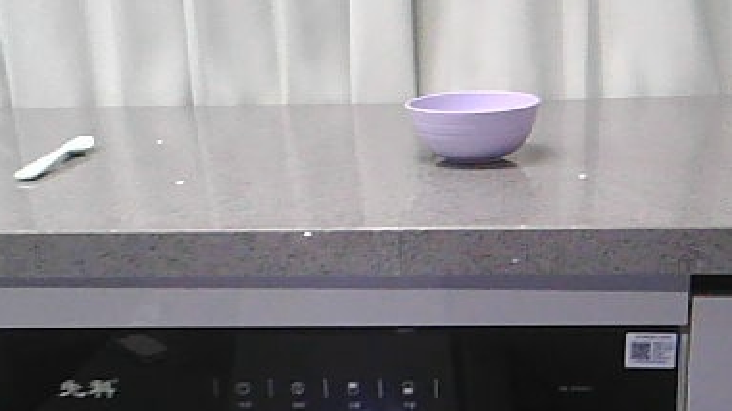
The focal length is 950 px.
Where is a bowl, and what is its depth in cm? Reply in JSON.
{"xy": [471, 127], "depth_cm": 91.1}
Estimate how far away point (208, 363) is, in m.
0.794
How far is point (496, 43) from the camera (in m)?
1.304
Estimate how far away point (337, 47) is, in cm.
132.9
